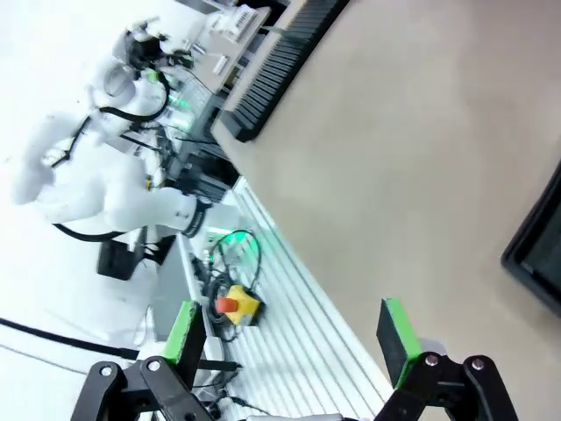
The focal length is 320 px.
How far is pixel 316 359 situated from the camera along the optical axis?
0.574 metres

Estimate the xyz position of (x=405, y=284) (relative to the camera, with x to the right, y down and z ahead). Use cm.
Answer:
(13.9, 7.5, 33.0)

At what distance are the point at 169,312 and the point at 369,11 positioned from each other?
109.0 centimetres

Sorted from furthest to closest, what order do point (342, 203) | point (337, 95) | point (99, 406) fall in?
point (337, 95) → point (342, 203) → point (99, 406)

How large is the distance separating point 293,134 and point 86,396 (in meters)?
0.582

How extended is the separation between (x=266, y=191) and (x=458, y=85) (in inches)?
15.69

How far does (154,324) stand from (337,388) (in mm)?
913

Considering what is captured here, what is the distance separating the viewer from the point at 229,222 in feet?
3.051

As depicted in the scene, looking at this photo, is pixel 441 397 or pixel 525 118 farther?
pixel 525 118

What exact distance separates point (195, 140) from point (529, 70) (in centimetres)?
180.3

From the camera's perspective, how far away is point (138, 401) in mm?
87

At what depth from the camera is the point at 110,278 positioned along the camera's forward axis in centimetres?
311.6

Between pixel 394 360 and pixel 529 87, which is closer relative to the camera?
pixel 394 360

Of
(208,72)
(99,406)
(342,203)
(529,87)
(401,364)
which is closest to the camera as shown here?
(99,406)

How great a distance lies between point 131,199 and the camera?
0.753 meters

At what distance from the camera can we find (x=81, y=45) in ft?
9.637

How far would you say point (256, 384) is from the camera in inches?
26.86

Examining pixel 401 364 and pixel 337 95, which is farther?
pixel 337 95

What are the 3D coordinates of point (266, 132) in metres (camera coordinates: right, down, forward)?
(-0.035, -0.195, 0.698)

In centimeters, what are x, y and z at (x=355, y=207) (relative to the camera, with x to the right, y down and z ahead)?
(10.2, -1.4, 42.6)

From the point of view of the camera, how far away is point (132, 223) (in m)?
0.769

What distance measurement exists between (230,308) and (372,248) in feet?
1.473

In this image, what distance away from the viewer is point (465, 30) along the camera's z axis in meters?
0.342
